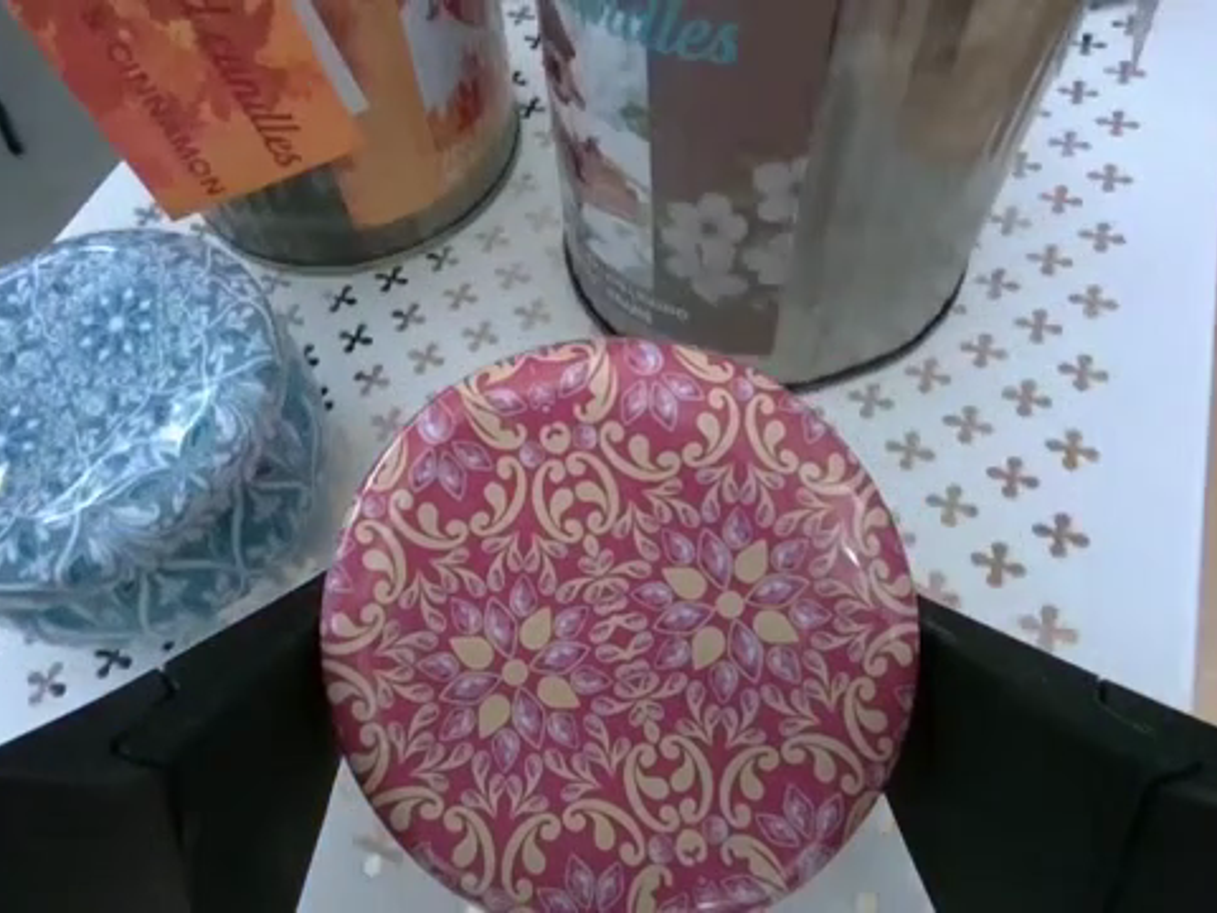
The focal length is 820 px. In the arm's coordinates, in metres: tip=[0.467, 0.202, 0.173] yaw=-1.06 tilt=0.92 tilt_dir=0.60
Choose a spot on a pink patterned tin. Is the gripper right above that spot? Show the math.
Pink patterned tin: pixel (624, 604)
Going straight down, the gripper lands at: (598, 609)
Gap right in the picture ≈ 0.004 m
Gap up in the picture ≈ -0.010 m
Picture right, in the arm's axes = (cos(yaw), sin(yaw)) = (cos(-1.06), sin(-1.06)) = (0.489, -0.872)
Picture up, in the arm's axes = (-sin(yaw), cos(yaw)) = (0.872, 0.489)
Move = gap right · picture right + gap up · picture up = 0.004 · (0.489, -0.872) + (-0.010) · (0.872, 0.489) = (-0.007, -0.008) m
Target = tip + move = (0.467, 0.202) + (-0.007, -0.008) = (0.460, 0.194) m
Length of the move = √((-0.007)² + (-0.008)²) = 0.011 m
Lined up (within 0.02 m)? 0.011 < 0.02, so yes
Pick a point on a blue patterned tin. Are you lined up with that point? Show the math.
Blue patterned tin: pixel (84, 437)
Going straight down, the gripper lands at: (598, 609)
Gap right in the picture ≈ -0.067 m
Gap up in the picture ≈ 0.018 m
Picture right, in the arm's axes = (cos(yaw), sin(yaw)) = (cos(-1.06), sin(-1.06)) = (0.489, -0.872)
Picture up, in the arm's axes = (-sin(yaw), cos(yaw)) = (0.872, 0.489)
Move = gap right · picture right + gap up · picture up = -0.067 · (0.489, -0.872) + 0.018 · (0.872, 0.489) = (-0.017, 0.067) m
Target = tip + move = (0.467, 0.202) + (-0.017, 0.067) = (0.450, 0.269) m
Length of the move = √((-0.017)² + 0.067²) = 0.069 m
Lined up (within 0.02 m)? 0.069 ≥ 0.02, so no
